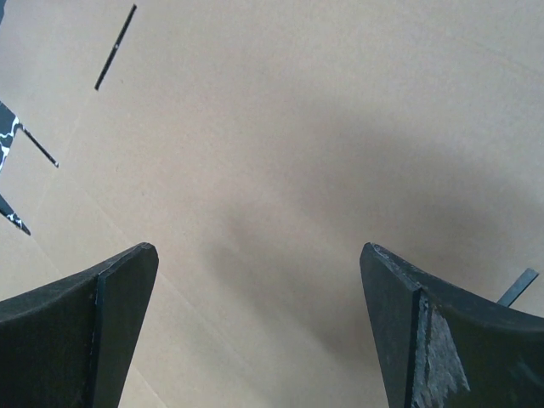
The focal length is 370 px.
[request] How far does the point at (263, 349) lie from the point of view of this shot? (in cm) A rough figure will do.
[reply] The estimated depth of the point at (263, 349) from the camera is 19 centimetres.
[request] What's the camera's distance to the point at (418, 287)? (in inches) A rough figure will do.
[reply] Measured from the camera, the point at (418, 287) is 4 inches away.
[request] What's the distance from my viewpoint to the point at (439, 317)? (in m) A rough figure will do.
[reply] The distance between the lens and the point at (439, 317) is 0.08 metres.
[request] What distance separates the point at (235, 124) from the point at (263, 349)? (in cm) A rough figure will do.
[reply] A straight line from the point at (235, 124) to the point at (263, 349) would be 12 centimetres long.
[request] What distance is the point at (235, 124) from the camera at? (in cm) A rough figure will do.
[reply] The point at (235, 124) sits 20 centimetres from the camera.
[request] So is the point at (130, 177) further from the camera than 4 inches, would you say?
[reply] yes
